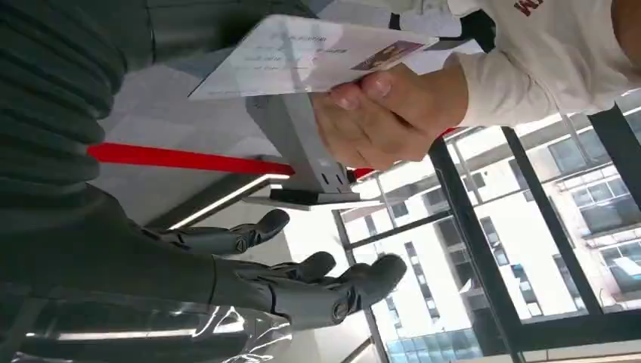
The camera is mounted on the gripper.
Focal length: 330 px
From where this photo was taken, how far away is pixel (129, 160), in mm? Digits only.
781
How far does the camera sit from pixel (178, 161), in mm? Digits only.
885
how far is it pixel (178, 161) to pixel (129, 160)
In mm, please. Digits only.
127
